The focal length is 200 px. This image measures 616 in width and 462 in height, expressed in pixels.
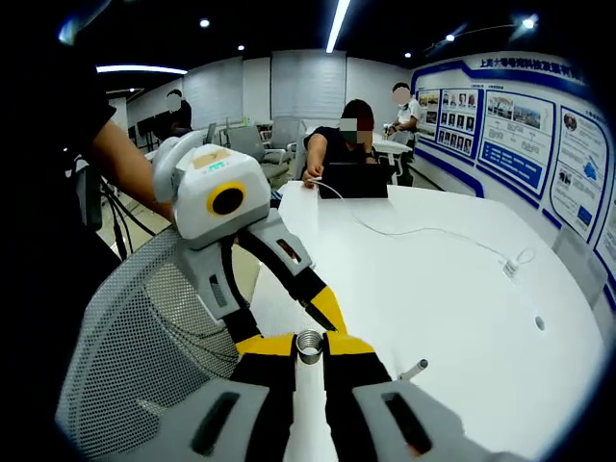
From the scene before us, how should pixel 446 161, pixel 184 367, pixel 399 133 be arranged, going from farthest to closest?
pixel 446 161 → pixel 399 133 → pixel 184 367

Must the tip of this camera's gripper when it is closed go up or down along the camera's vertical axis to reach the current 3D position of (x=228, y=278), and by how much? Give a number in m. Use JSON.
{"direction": "up", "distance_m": 0.030}

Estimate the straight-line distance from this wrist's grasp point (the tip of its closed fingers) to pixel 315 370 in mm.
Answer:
129

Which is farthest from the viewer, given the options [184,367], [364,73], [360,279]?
[364,73]

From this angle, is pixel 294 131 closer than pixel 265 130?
Yes

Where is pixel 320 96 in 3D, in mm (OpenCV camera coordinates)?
(180, -3059, 3600)

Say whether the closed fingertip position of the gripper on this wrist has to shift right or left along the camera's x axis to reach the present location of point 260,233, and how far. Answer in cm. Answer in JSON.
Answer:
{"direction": "left", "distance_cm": 4.7}

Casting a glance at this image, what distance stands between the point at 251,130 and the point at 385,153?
1.589 meters

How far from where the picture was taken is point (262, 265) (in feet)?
1.194

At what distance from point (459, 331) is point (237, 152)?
36.9 cm

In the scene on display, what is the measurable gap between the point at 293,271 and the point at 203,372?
205mm

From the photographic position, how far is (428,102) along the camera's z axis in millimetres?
2759

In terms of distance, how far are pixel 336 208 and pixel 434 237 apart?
0.282 m

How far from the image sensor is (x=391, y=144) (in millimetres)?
1876

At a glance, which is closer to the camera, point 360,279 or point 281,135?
point 360,279

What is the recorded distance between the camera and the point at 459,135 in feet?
7.101

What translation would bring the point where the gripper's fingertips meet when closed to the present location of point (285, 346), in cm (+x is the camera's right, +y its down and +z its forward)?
(-1.6, -1.1, -4.1)

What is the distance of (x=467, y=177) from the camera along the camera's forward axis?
2.204 meters

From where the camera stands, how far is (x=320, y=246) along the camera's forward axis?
41.3cm

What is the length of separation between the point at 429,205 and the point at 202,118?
193.65 inches

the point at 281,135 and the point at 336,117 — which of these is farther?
the point at 336,117

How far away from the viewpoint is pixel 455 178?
249.9 cm

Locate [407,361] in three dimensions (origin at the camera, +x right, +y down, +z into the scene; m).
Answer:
(0.127, 0.163, 0.210)

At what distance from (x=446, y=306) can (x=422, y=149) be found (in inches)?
166.65

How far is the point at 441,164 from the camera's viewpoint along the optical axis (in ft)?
9.328

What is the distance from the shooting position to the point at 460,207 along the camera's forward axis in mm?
618

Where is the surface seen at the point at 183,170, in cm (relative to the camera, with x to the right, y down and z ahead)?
(-8.4, -4.4, 10.8)
